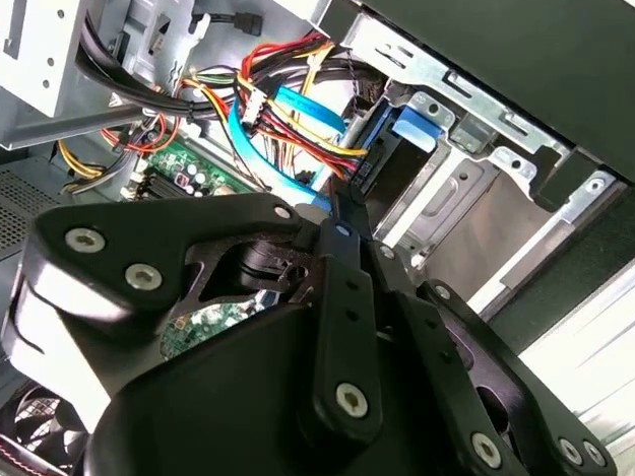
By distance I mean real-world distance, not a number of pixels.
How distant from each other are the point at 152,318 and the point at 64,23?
14.9 cm

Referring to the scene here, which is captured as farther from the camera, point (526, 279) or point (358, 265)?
point (526, 279)

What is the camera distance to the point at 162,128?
0.315 m

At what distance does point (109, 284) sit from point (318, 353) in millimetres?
38

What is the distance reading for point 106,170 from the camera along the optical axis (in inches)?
13.14

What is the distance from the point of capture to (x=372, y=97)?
0.861 ft

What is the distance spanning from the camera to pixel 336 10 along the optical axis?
0.419 ft

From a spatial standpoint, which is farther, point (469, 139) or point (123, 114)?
point (123, 114)

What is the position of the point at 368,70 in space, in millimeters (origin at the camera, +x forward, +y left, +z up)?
(239, -30, 100)

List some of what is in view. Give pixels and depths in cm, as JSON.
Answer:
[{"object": "disk", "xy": [385, 165], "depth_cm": 16.0}]

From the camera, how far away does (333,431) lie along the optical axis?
6.1 centimetres

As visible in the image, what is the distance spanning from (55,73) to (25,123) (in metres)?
0.060

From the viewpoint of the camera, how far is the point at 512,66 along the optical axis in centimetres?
11.9

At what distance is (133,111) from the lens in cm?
28.9

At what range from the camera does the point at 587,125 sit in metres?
0.121

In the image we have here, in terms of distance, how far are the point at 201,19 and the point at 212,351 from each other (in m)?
0.239

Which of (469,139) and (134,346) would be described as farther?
(469,139)

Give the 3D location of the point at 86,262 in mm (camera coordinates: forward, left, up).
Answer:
(68, 40, -4)
